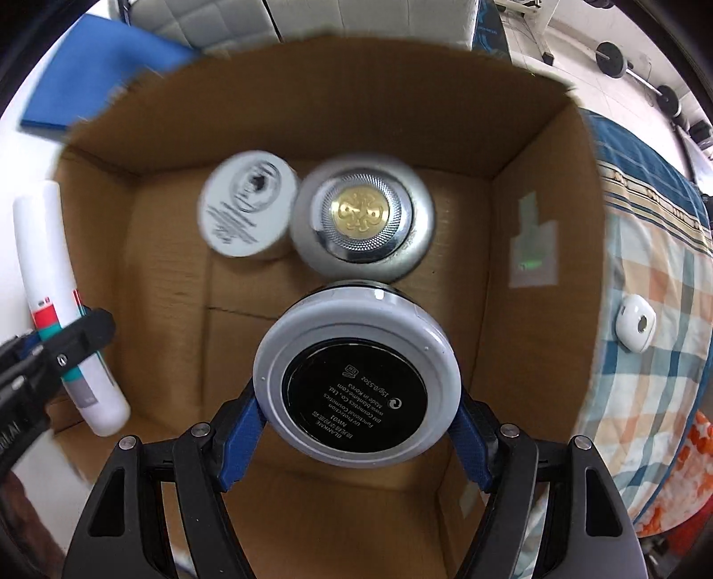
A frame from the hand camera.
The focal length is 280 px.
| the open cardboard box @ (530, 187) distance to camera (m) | 0.115 |
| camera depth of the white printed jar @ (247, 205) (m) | 0.148 |
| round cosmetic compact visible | Y |
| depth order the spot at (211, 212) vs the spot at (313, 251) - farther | spot at (211, 212) |
